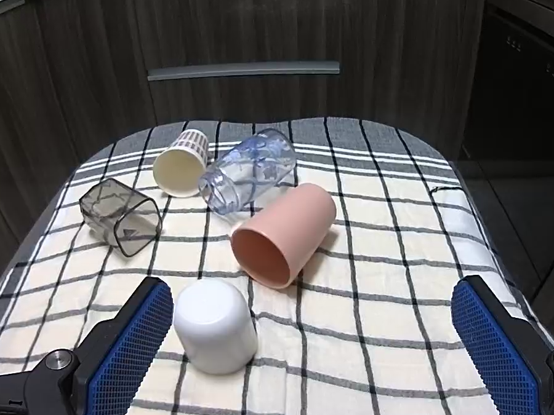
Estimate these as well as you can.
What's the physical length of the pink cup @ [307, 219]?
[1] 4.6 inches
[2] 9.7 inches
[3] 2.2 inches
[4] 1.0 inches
1
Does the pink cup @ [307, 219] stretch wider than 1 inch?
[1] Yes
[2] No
1
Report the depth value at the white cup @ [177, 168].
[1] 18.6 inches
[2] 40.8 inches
1
